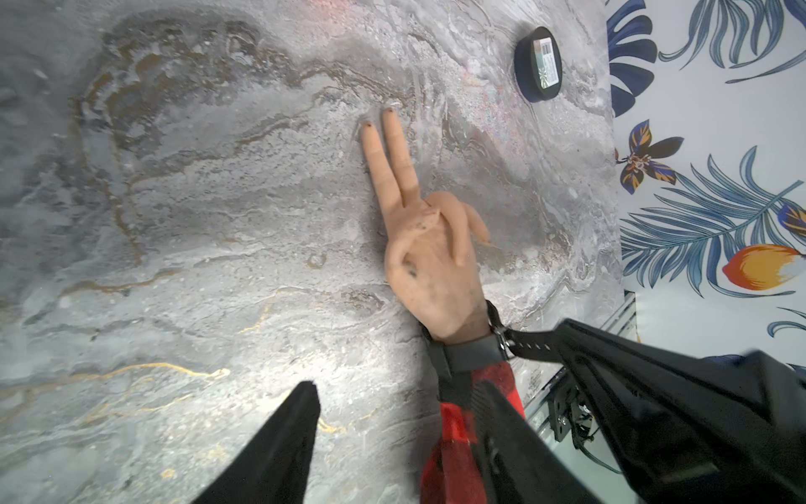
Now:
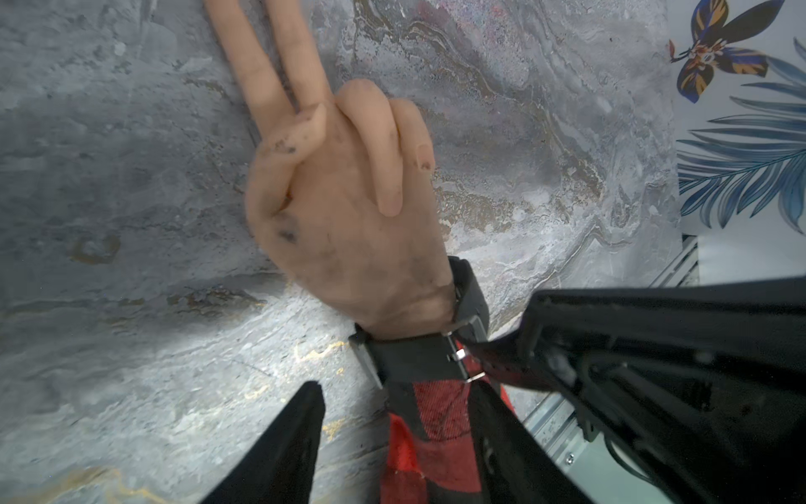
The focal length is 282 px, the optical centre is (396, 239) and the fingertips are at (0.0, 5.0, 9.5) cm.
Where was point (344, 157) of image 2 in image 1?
[437, 231]
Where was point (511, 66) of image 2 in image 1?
[519, 167]
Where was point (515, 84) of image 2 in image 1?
[521, 177]
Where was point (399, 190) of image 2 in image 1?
[468, 253]
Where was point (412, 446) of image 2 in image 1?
[459, 423]
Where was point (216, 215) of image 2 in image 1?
[368, 247]
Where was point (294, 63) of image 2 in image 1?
[405, 178]
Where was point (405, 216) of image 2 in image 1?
[467, 266]
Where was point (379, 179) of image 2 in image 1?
[458, 246]
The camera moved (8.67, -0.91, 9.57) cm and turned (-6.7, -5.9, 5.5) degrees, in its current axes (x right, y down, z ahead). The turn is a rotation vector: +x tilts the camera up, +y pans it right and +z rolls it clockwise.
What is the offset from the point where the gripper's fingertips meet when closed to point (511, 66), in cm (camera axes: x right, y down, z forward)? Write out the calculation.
Match in image 1: (519, 167)
Lens distortion: small, but non-square pixels can throw off triangulation
Depth ≈ 23.3 cm
Right of the camera ≈ 9.6 cm
Down from the camera ≈ -13.3 cm
From the fingertips = (right, down, depth) - fingertips = (9.6, -13.3, 23.3) - (0.0, 5.0, 9.5) = (9.6, -18.3, 13.8) cm
Is that point where the fingertips would close? no
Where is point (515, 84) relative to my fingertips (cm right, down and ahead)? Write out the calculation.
Match in image 1: (521, 177)
Lens distortion: small, but non-square pixels can throw off triangulation
Depth ≈ 23.6 cm
Right of the camera ≈ 10.0 cm
Down from the camera ≈ -12.1 cm
From the fingertips = (right, down, depth) - fingertips = (10.0, -12.1, 23.6) - (0.0, 5.0, 9.5) = (10.0, -17.1, 14.1) cm
Is that point where the fingertips would close? no
